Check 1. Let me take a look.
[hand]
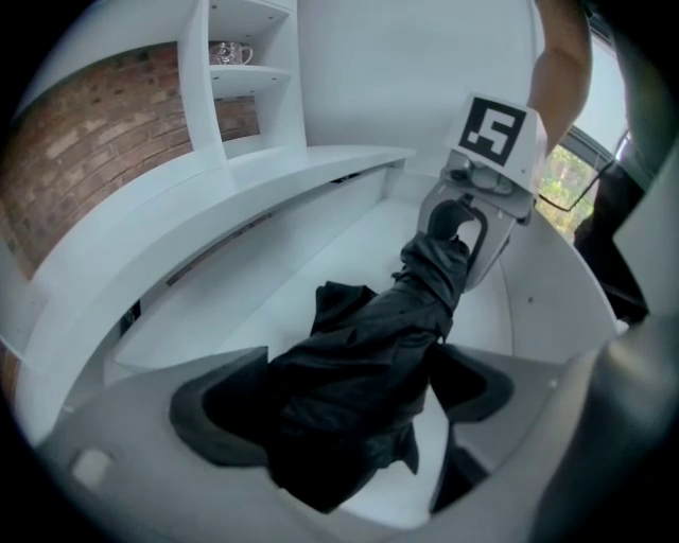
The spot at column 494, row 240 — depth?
Around 11.6cm
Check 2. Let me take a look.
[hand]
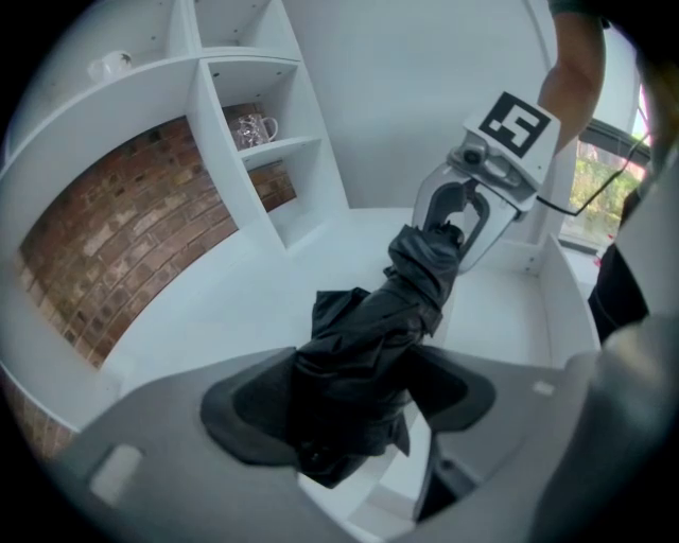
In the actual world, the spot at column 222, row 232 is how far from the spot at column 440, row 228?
Around 64.6cm
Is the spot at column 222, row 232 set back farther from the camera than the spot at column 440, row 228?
Yep
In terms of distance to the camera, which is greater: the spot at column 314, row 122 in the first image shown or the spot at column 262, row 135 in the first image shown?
The spot at column 314, row 122 in the first image shown
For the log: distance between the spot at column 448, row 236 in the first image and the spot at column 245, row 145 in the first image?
Around 70.4cm
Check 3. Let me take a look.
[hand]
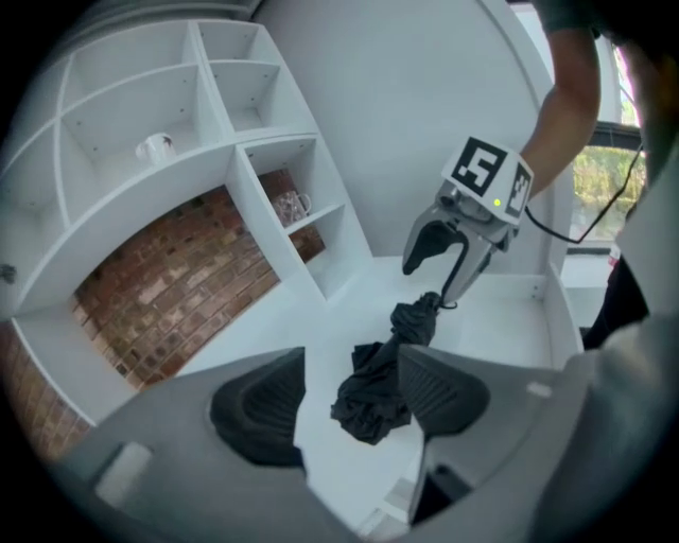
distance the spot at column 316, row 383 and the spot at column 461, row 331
Around 32.9cm
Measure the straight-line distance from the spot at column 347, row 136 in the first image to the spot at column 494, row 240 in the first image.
Around 83.5cm
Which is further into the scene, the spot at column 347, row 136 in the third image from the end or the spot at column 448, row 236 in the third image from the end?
The spot at column 347, row 136 in the third image from the end
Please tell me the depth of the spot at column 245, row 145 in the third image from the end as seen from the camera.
Around 44.8cm
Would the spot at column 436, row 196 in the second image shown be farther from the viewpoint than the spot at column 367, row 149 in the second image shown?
Nope
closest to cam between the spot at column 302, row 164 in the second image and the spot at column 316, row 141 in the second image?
The spot at column 316, row 141 in the second image
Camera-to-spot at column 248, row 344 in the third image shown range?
Around 47.5cm
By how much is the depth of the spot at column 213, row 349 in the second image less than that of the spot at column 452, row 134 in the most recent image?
23.2cm
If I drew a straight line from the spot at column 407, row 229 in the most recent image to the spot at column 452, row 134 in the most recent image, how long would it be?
Around 50.8cm
